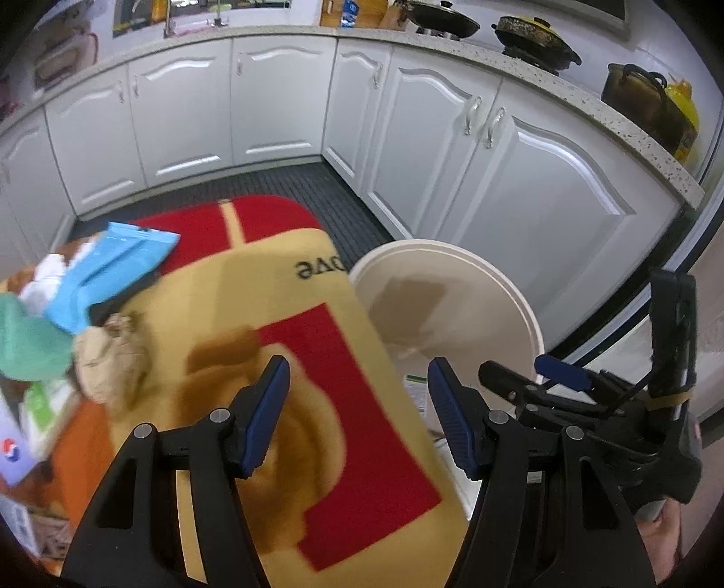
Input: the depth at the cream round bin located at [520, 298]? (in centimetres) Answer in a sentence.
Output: That's 34.9 centimeters.
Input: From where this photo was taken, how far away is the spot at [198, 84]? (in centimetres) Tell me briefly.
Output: 76.4 centimeters or so.
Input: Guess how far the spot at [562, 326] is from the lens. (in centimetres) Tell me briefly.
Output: Depth: 48.5 centimeters.
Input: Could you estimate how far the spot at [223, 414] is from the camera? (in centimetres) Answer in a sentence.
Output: The depth is 7.3 centimeters.
